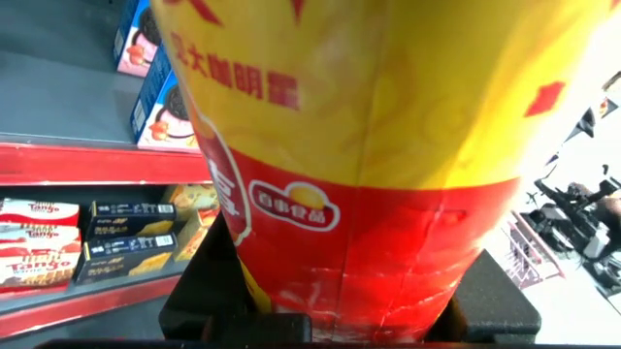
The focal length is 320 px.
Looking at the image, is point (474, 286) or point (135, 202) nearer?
point (474, 286)

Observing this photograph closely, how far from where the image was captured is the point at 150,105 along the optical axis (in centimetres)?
31.5

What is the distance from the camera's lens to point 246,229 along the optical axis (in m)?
0.06

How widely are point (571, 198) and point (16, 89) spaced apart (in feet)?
7.56

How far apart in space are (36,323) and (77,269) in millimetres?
99

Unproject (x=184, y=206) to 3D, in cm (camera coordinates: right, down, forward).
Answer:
(-26.4, 7.2, 68.8)

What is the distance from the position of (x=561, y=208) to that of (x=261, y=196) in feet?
7.47

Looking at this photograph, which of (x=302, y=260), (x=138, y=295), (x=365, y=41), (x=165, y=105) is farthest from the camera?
(x=138, y=295)

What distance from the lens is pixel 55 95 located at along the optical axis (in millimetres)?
323

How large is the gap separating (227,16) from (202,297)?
63 mm

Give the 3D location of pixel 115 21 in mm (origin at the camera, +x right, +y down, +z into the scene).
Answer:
(-271, -218, 450)

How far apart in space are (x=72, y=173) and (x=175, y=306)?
0.31 meters

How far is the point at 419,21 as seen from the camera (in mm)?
33

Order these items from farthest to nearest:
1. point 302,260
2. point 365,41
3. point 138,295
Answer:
point 138,295
point 302,260
point 365,41

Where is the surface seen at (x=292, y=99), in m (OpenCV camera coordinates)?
(-0.002, -0.010, 0.041)

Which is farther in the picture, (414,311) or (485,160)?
(414,311)

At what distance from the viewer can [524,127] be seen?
0.04 metres

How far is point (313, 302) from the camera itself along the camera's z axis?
0.225 ft

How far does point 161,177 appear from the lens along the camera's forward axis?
14.73 inches

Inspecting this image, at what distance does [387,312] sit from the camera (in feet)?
0.23

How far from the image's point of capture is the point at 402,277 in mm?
60
